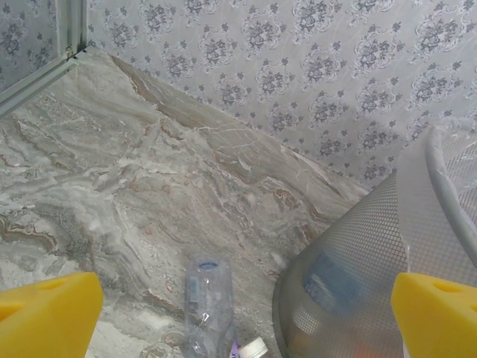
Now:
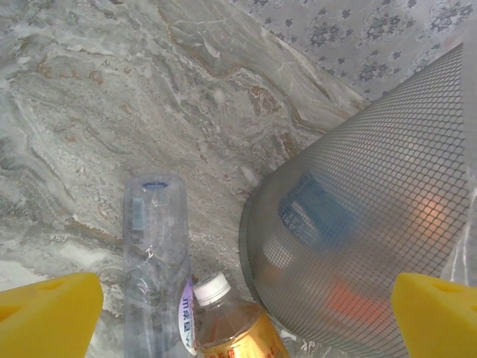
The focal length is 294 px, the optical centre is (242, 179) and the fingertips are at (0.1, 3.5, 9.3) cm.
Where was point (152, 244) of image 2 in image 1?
[204, 314]
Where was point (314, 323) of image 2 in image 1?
out of view
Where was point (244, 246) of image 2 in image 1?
[277, 318]
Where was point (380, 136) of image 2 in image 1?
[372, 219]
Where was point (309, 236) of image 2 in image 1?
[328, 301]
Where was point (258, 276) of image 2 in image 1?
[291, 344]
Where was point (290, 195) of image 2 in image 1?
[310, 270]
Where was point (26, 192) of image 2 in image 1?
[119, 271]
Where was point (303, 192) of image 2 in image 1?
[320, 266]
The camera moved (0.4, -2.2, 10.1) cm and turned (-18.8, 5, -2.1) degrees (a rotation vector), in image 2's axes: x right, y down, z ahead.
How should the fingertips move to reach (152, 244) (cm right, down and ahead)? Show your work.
Match in image 1: (204, 314)
Lens distortion: small
Corrected for the turn = (204, 314) rotated by (18.8, -5, 2.1) degrees = (179, 209)
Shift in y = 209 - 244 = -35 px
Pixels from centre = 209 - 179 = 30 px
Depth = (focal length × move down - pixels from centre × move ahead) / shift = (294 × (-2.2) - 30 × 10.1) / (-35) = (-646.8 - 303) / (-35) = -949.8 / (-35) = 27.1 cm
Right of the camera ≈ -8.4 cm
Down from the camera ≈ 6.1 cm
Offset = (right, down, depth) - fingertips = (-8.4, 6.1, 27.1) - (0.1, 3.5, 9.3) = (-8.5, 2.6, 17.8) cm
Would closing now pinch that exact spot? no
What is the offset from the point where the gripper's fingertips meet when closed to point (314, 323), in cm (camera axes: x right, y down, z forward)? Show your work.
Match in image 1: out of view, so can't triangulate
Depth ≈ 24.0 cm
Right of the camera ≈ 6.0 cm
Down from the camera ≈ 11.9 cm
Offset = (right, down, depth) - fingertips = (6.0, 11.9, 24.0) - (0.1, 3.5, 9.3) = (5.9, 8.4, 14.7) cm
Would closing now pinch that exact spot? no
